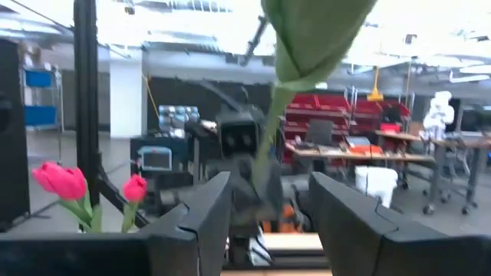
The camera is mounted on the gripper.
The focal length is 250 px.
> Give me the side offset to the green leaf at [96, 222], measured from the fingertips. [cm] Roughly is fine. Write numbers in words.
left: twenty-five centimetres
> Is the red flower at [62, 181] sitting left or right of the fingertips?
left
> Give me the range from the camera to the red flower at [62, 181]. [cm] Roughly is fine. Write numbers in words.
thirty-four centimetres
